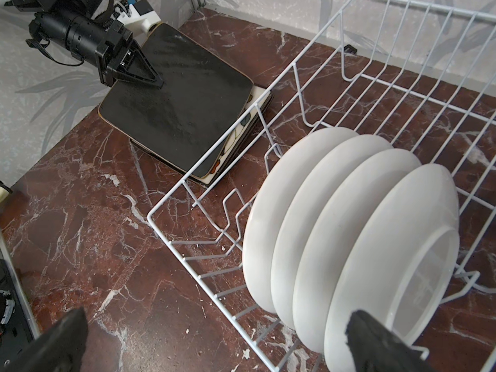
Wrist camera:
| forward gripper travel left to the top round plate at pixel (369,182) | 117 millimetres |
| the top round plate at pixel (369,182) offset from gripper (L/R) | Right 125 millimetres |
